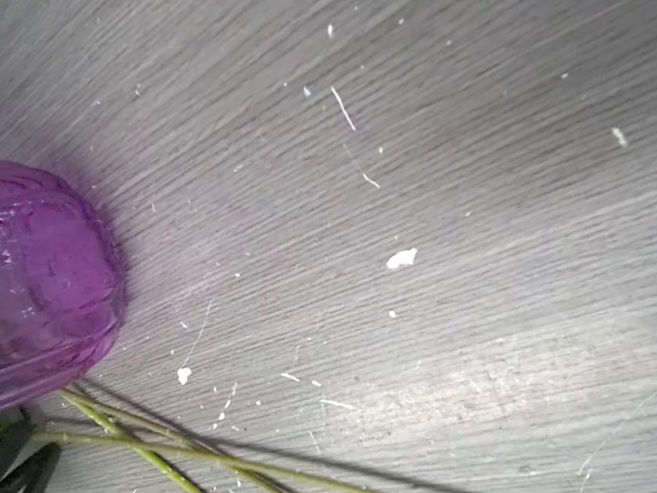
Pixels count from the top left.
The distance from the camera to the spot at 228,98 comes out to 20.9 centimetres.
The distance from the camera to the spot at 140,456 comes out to 28.9 centimetres.
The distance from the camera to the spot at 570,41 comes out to 15.2 centimetres.
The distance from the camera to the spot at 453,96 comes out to 17.0 centimetres.
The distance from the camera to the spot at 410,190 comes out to 18.4 centimetres.
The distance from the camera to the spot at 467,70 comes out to 16.7 centimetres.
